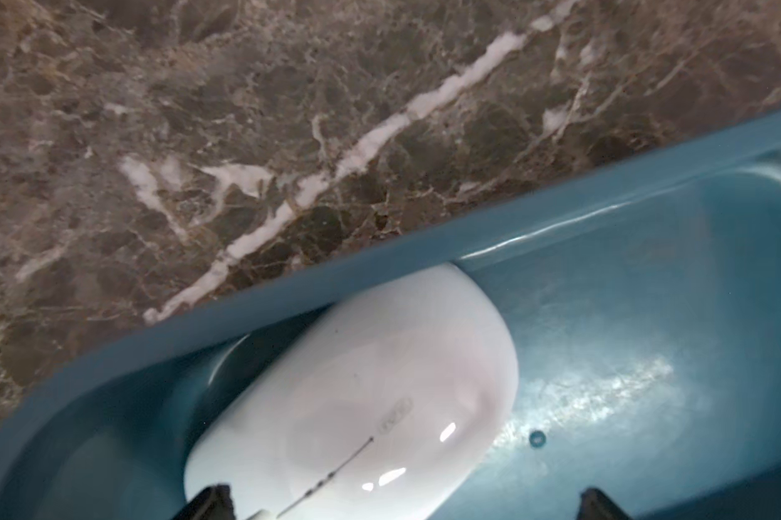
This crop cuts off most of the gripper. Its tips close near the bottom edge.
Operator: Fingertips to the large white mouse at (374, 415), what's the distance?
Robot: 21 mm
